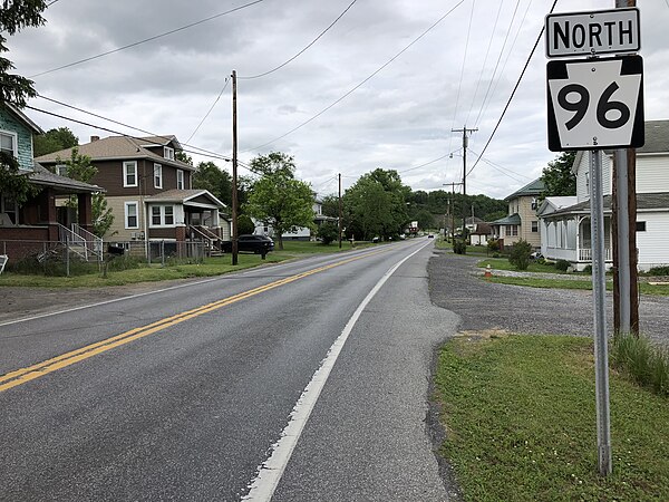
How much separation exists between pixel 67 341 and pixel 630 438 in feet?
24.7

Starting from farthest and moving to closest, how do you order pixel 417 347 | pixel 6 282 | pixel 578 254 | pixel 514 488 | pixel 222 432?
pixel 578 254, pixel 6 282, pixel 417 347, pixel 222 432, pixel 514 488

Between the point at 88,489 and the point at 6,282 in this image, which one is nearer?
the point at 88,489

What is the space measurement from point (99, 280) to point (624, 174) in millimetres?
16875

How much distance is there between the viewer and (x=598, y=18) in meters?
4.19

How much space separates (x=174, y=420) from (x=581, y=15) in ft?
15.3

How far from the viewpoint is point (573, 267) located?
1153 inches

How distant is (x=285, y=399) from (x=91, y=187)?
25.3 metres

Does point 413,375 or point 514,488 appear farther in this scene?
point 413,375

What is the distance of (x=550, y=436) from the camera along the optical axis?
14.9 ft

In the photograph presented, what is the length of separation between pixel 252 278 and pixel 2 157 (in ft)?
29.0

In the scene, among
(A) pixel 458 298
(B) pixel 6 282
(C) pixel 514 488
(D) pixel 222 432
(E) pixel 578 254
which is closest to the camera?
(C) pixel 514 488

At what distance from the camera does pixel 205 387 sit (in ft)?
20.1

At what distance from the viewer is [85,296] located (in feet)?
51.2

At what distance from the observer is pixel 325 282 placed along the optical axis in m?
18.7

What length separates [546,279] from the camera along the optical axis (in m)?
21.8

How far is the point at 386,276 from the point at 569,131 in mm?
18098

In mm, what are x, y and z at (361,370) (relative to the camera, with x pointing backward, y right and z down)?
(-6934, 331, 1453)

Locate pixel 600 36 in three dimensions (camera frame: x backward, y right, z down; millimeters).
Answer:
(-4145, 1926, -1555)

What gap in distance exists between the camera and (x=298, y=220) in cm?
5497

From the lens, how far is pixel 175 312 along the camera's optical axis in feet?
38.2

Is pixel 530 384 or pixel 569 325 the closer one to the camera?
pixel 530 384

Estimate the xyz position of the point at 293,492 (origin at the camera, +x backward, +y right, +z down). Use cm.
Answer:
(-373, -27, 157)
